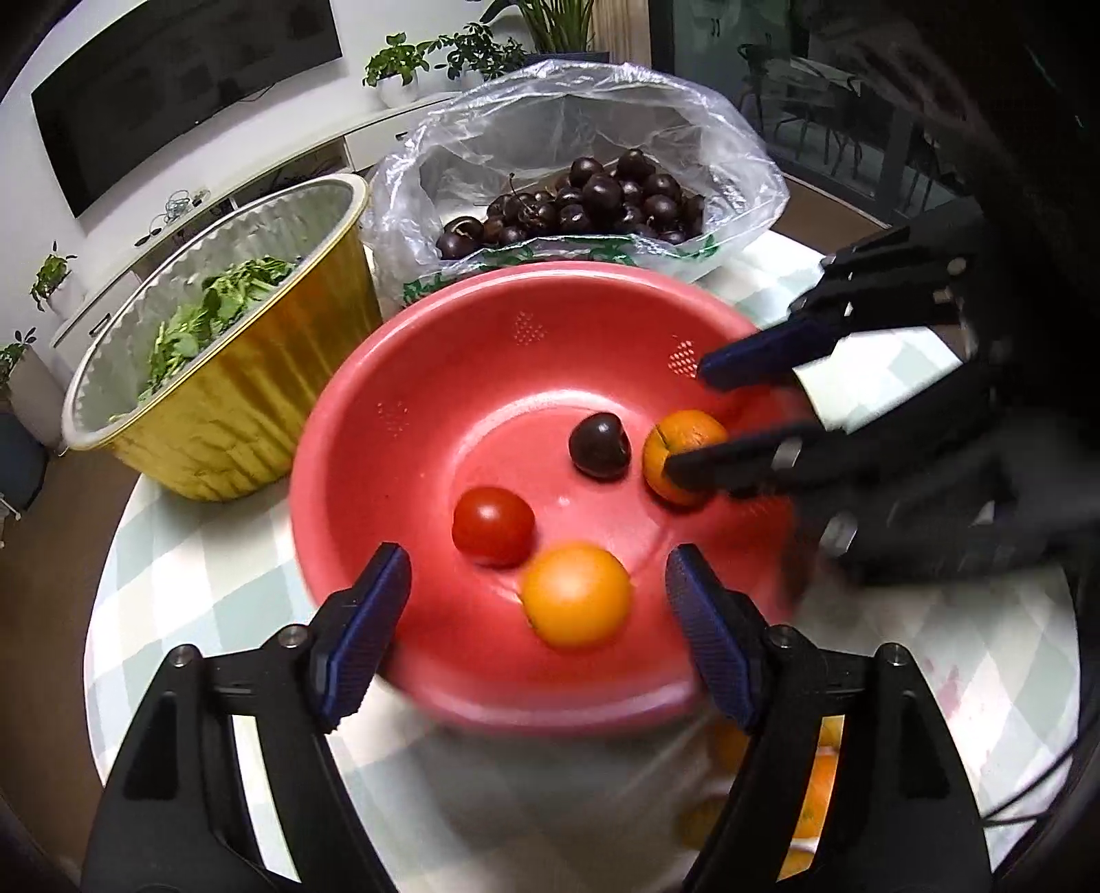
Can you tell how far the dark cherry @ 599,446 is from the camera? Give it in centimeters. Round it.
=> 18
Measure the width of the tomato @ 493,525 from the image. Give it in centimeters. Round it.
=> 3
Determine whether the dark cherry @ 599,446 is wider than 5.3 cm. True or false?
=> false
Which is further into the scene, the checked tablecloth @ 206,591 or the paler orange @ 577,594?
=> checked tablecloth
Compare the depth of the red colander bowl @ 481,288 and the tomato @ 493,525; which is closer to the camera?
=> tomato
